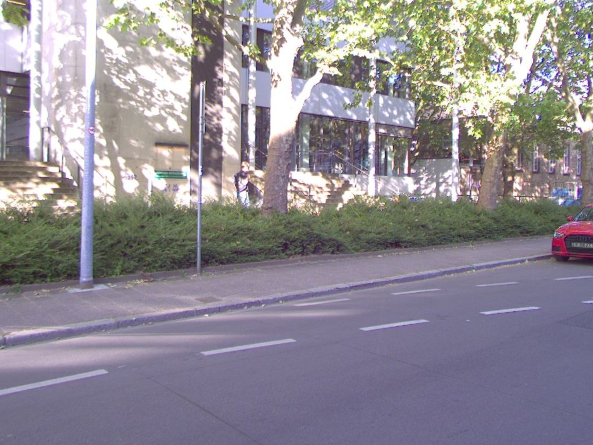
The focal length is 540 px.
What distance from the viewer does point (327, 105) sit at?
29.4m

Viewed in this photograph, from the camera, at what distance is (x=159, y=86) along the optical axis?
17.4 meters

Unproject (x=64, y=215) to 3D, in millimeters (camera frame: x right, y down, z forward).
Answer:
(-3936, -112, 8946)

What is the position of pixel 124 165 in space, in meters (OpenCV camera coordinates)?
(-5.44, -1.76, 16.74)

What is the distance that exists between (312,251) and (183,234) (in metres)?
3.09

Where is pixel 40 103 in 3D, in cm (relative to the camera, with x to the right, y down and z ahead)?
(-778, -348, 1581)

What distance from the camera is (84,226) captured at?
9465 millimetres

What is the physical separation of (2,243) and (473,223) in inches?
489

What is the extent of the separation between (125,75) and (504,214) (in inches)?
496

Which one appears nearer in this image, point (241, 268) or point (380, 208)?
point (241, 268)

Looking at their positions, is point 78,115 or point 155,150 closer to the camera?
point 78,115

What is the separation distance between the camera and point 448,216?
1558 centimetres

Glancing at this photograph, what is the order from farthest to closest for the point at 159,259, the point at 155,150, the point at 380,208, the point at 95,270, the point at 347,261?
the point at 155,150 > the point at 380,208 > the point at 347,261 > the point at 159,259 > the point at 95,270

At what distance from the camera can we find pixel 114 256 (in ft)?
28.8

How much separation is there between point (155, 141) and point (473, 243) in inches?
405

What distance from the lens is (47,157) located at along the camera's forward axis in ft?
52.7

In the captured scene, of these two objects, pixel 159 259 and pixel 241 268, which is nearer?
pixel 159 259

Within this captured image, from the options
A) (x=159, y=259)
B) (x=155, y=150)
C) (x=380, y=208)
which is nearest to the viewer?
(x=159, y=259)

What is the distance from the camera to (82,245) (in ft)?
26.1

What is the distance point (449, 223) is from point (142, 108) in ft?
33.0

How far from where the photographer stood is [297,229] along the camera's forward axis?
36.8 feet

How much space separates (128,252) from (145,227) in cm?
74

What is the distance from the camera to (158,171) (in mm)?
17555
